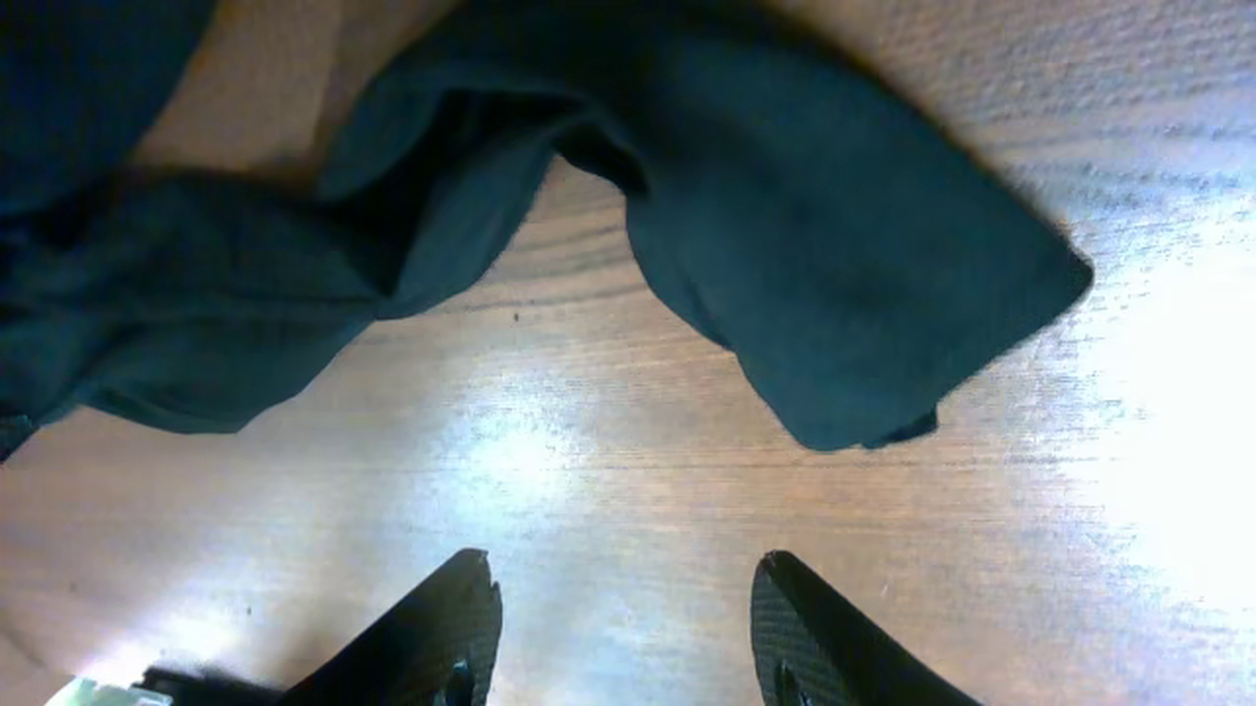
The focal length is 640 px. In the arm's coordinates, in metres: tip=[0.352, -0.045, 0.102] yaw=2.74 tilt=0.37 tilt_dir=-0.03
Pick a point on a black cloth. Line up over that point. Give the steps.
Black cloth: pixel (838, 248)
Going straight down, the gripper lands at: (749, 293)
Error right in the picture ≈ 0.021 m
Error up in the picture ≈ 0.015 m
Picture right, in the arm's axes = (cos(yaw), sin(yaw)) = (cos(2.74), sin(2.74)) = (-0.920, 0.391)
Picture up, in the arm's axes = (-sin(yaw), cos(yaw)) = (-0.391, -0.920)
Move = error right × picture right + error up × picture up = 0.021 × (-0.920, 0.391) + 0.015 × (-0.391, -0.920) = (-0.025, -0.006) m
New position = tip + move = (0.352, -0.045) + (-0.025, -0.006) = (0.327, -0.051) m
Distance to move = √((-0.025)² + (-0.006)²) = 0.026 m
Lined up before moving (within 0.02 m)? 0.026 ≥ 0.02, so no
